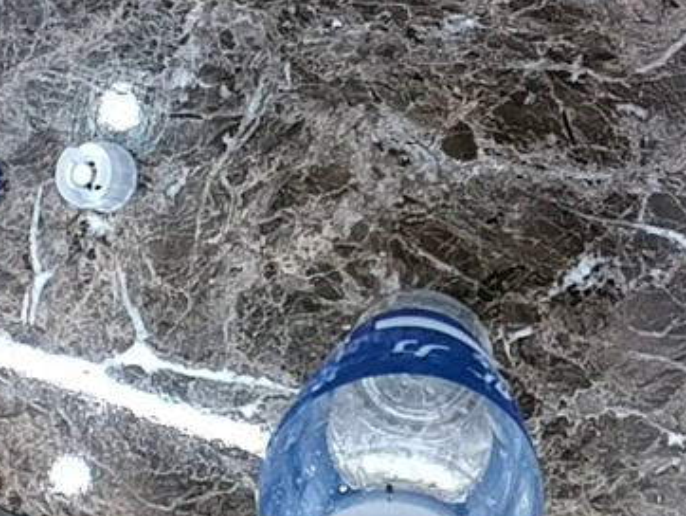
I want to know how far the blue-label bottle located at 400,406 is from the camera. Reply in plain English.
The blue-label bottle located at 400,406 has a depth from the camera of 0.122m.

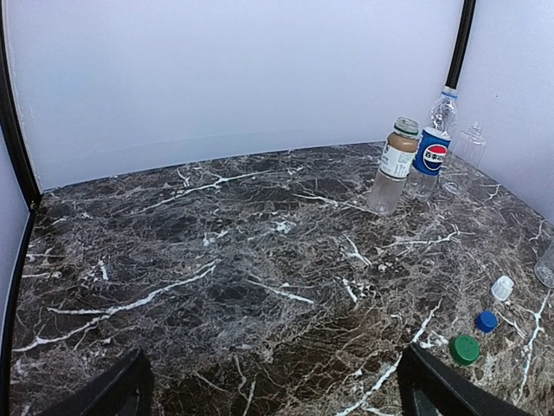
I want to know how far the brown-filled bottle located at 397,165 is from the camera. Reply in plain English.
The brown-filled bottle located at 397,165 has a depth from the camera of 0.441m.

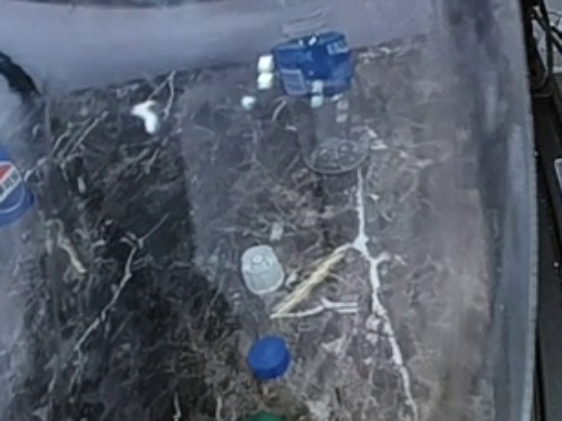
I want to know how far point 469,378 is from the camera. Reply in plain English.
Point 469,378 has a depth from the camera of 0.355m.

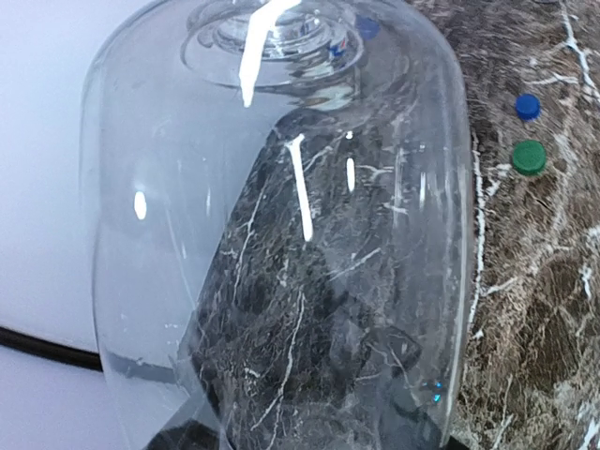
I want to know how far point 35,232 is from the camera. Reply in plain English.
Point 35,232 has a depth from the camera of 0.455m.

